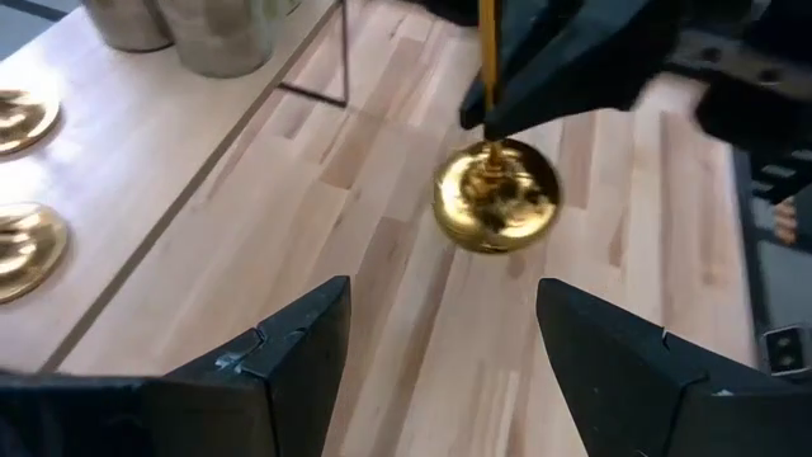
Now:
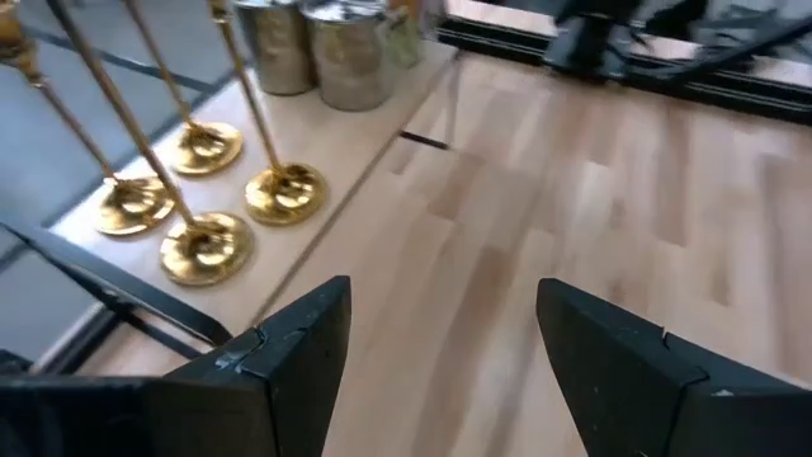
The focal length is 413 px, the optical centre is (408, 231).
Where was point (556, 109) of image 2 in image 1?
[464, 62]
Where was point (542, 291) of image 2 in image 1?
on the gripper
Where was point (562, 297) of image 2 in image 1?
on the gripper
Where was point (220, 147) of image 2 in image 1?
[22, 117]
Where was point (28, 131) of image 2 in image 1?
out of view
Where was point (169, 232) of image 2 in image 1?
out of view
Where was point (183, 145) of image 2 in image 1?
out of view
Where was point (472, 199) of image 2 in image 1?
[371, 165]
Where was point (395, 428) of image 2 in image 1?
hidden
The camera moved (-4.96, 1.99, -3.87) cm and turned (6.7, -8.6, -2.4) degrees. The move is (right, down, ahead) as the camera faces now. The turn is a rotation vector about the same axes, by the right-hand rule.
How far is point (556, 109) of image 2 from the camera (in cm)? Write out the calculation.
Match in image 1: (464, 62)
Lens distortion: small
Without the rotation = (464, 62) rotated by (-6.7, 8.6, 2.4) degrees = (531, 115)
Disparity in x = 531 − 556 = -25 px
Pixels from centre = 531 − 408 = 123 px
Depth = (focal length × move right − pixels from centre × move ahead) ÷ disparity = (413 × (-4.96) − 123 × (-3.87)) ÷ (-25) = (-2048.48 − (-476.01)) ÷ (-25) = -1572.47 ÷ (-25) = 62.9 cm
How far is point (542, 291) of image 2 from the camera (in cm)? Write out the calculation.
Match in image 1: it moves with the camera, so can't triangulate
Depth ≈ 10.5 cm
